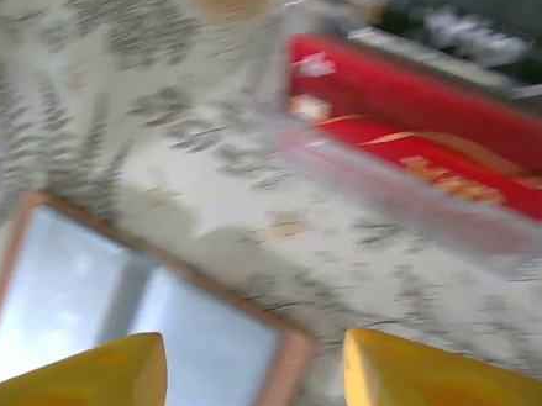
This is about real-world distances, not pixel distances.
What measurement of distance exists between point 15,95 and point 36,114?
0.02 meters

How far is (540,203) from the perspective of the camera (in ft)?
0.46

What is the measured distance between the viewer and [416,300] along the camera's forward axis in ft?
0.60

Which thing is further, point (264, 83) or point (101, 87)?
point (101, 87)

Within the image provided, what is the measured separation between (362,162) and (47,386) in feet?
0.40

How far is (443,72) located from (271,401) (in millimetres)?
138

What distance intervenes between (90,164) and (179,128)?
5.2 cm

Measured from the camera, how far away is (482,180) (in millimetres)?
146

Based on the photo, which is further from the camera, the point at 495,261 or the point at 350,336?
the point at 495,261

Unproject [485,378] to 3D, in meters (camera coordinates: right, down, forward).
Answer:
(0.031, 0.025, 0.073)

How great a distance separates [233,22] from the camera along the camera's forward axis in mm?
206

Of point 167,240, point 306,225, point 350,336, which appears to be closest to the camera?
point 350,336

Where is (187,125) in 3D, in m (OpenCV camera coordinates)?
(-0.038, -0.035, 0.214)

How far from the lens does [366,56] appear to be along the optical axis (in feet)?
0.46

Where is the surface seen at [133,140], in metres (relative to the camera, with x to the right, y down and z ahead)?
(-0.065, -0.030, 0.223)

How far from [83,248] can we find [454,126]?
166mm

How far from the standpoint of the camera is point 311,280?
0.645 feet

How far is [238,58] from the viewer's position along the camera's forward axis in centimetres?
20.5

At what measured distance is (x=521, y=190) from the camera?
0.14 m

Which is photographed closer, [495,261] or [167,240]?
[495,261]

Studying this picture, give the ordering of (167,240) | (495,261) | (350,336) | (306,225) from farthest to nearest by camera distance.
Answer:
(167,240), (306,225), (495,261), (350,336)

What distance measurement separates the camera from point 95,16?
0.23 m

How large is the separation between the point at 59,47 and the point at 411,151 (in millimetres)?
185
